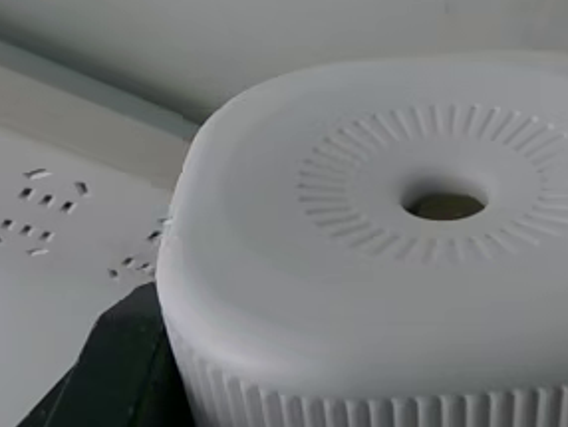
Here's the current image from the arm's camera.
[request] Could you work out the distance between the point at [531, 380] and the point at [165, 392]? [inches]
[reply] 1.3 inches
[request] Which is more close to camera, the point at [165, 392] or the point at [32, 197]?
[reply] The point at [165, 392]
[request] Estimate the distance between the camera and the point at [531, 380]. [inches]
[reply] 2.3 inches
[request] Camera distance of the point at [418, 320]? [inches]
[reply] 2.4 inches
